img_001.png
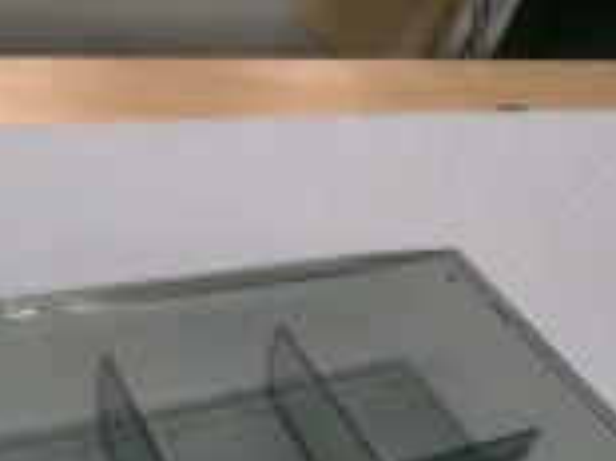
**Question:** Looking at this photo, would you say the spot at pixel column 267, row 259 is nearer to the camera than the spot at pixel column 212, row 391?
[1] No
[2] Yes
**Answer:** 1

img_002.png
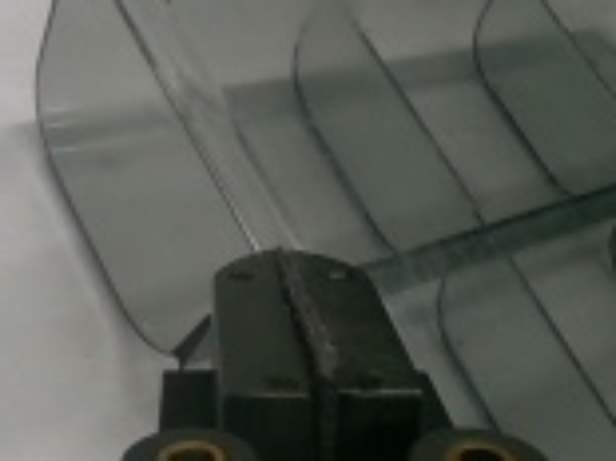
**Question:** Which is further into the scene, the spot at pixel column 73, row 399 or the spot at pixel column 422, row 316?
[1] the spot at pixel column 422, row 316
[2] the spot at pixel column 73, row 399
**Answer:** 1

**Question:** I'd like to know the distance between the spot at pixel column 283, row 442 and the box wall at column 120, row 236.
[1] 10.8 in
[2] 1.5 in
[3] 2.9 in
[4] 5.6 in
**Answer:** 3

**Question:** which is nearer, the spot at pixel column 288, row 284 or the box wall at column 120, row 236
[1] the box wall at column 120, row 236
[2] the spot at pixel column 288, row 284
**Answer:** 2

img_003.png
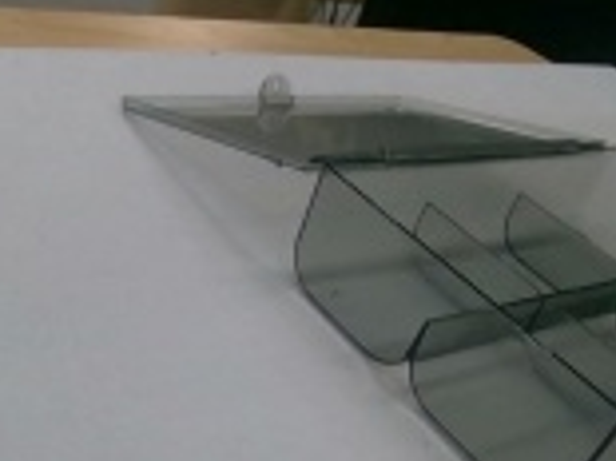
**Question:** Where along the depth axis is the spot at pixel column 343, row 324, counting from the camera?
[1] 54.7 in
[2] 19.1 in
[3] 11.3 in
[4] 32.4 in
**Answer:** 3

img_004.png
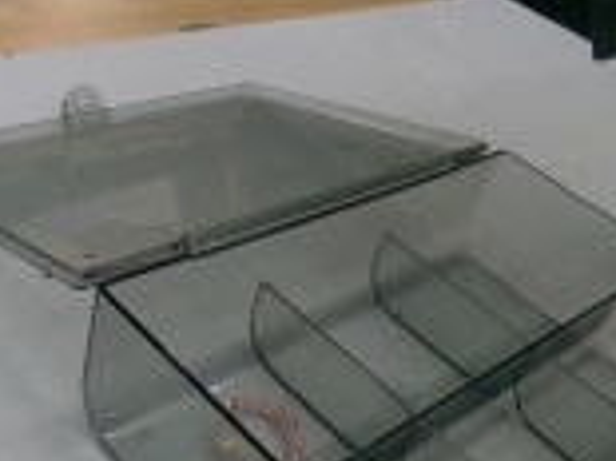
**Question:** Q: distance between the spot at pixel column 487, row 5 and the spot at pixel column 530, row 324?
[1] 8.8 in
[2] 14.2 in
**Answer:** 2

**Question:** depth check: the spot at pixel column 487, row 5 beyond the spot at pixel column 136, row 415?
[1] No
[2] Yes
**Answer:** 2

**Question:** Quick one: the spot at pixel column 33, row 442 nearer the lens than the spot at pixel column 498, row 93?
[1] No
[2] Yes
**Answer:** 2

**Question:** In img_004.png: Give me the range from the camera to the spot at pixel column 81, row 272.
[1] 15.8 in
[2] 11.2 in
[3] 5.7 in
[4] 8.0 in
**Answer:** 4

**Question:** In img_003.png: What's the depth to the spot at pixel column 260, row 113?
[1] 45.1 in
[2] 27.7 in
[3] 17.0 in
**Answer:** 3

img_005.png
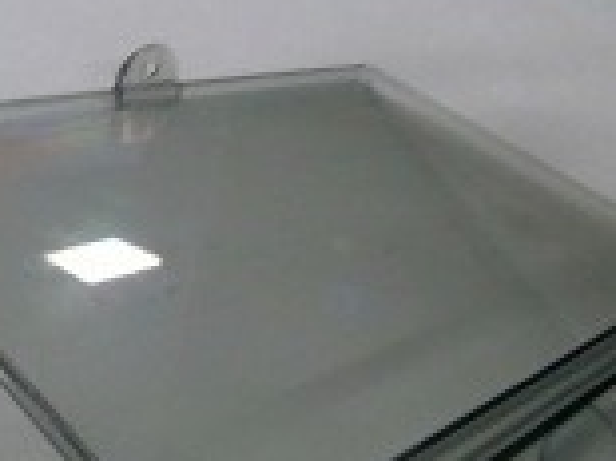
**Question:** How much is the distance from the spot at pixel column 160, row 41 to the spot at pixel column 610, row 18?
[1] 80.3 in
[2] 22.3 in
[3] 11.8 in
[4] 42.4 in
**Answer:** 3

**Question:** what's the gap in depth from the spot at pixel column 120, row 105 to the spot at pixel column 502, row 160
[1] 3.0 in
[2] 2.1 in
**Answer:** 1

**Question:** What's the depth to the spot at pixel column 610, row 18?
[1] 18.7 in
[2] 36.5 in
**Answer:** 1

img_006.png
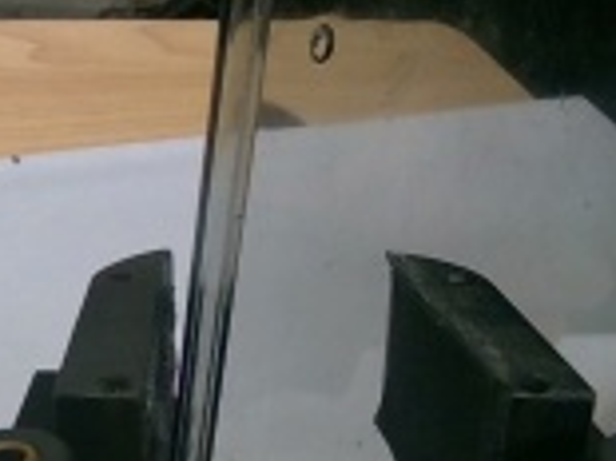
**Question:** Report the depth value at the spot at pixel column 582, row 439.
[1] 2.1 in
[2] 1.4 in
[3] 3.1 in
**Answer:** 3

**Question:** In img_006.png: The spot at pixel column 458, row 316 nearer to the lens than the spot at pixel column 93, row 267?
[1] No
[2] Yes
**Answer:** 2

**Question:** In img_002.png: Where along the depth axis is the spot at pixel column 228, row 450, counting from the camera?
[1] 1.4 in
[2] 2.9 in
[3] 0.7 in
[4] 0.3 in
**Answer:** 2

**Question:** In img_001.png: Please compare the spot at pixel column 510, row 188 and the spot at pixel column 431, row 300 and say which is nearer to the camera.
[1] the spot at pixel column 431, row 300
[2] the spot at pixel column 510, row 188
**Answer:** 1

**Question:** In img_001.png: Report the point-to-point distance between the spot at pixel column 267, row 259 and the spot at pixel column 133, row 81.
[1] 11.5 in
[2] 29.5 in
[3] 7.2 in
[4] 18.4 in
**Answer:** 3

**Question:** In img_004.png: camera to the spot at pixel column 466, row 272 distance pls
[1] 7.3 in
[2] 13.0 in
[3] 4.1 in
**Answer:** 2

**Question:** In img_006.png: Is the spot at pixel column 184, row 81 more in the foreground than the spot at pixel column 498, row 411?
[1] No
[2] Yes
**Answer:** 1

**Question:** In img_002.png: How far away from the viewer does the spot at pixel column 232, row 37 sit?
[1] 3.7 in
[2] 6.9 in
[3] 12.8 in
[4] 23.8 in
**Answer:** 2

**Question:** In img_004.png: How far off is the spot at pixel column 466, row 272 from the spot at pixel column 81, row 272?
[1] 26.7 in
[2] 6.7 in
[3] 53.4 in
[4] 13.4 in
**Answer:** 2

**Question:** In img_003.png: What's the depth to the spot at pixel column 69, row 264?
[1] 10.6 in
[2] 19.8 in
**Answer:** 1

